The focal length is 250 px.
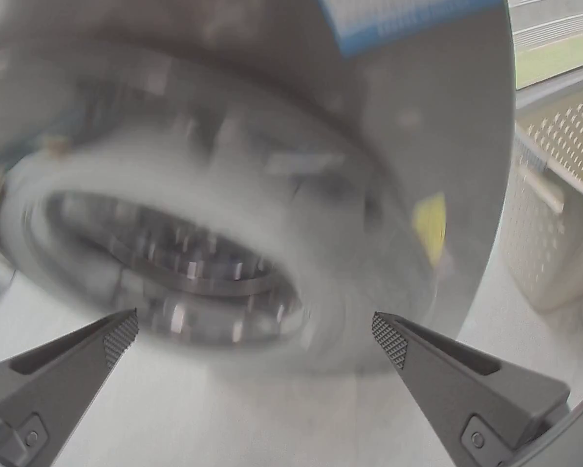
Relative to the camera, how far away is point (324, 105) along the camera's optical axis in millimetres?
95

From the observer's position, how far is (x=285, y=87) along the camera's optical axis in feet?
0.294

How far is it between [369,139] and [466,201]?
0.244 ft

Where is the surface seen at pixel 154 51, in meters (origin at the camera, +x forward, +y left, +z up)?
(0.075, 0.053, 0.072)

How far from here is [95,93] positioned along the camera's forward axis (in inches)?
3.46

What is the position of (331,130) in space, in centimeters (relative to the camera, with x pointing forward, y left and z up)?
(10.5, -1.8, 4.4)

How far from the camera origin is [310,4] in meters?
0.064

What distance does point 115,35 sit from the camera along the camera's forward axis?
0.220ft

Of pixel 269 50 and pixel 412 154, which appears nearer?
pixel 269 50

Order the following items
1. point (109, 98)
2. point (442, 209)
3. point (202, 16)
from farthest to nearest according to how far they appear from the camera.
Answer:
1. point (442, 209)
2. point (109, 98)
3. point (202, 16)

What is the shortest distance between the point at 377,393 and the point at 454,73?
58.2 centimetres

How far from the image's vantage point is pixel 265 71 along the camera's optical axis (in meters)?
0.084

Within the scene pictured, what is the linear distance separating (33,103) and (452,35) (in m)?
0.214

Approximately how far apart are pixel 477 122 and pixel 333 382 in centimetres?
58.6

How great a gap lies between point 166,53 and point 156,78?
0.014 meters

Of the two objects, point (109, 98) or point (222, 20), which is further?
point (109, 98)

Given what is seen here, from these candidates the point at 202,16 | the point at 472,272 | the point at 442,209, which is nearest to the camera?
the point at 202,16

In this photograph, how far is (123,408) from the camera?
64.3cm

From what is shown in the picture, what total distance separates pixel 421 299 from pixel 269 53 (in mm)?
221

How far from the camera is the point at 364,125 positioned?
10.2 centimetres

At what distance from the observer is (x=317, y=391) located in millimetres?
543

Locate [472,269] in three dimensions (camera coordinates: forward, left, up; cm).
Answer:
(18.7, -14.4, -3.3)

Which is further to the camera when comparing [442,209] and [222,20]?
[442,209]
